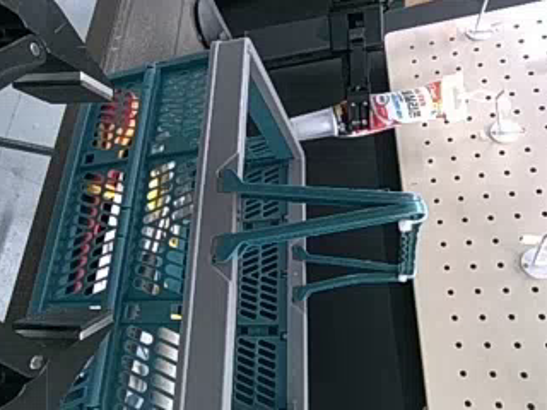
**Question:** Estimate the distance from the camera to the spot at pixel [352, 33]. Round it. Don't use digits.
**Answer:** Thirty-eight centimetres.

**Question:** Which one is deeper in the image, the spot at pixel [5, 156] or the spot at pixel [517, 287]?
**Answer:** The spot at pixel [5, 156].

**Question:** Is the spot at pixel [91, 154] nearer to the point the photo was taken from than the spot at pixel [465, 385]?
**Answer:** Yes.

